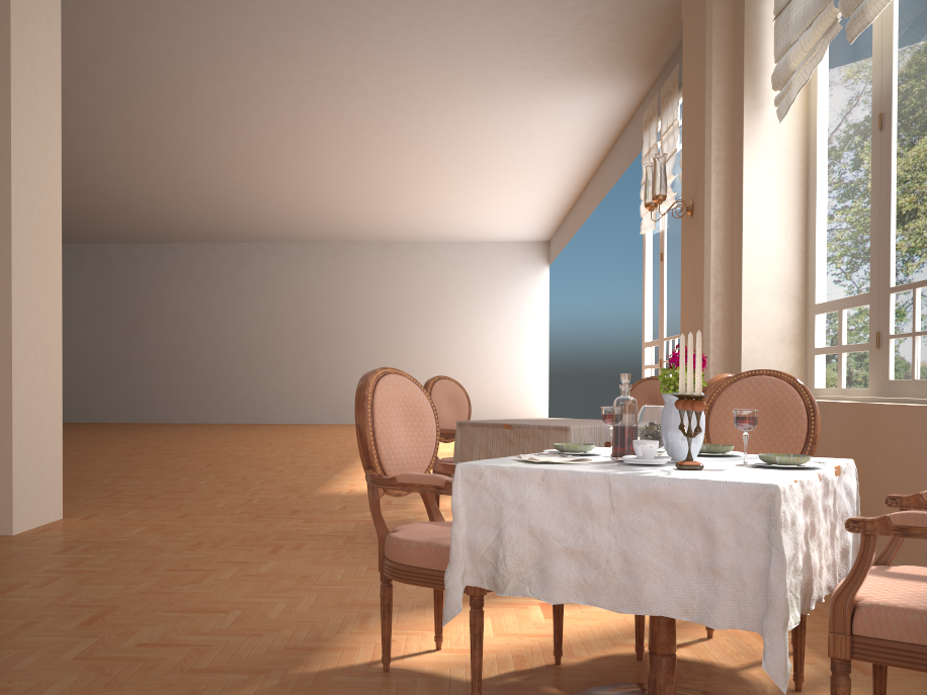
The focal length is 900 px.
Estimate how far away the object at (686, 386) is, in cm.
227.4
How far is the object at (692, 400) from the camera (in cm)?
209.0
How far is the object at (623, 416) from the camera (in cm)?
230.8
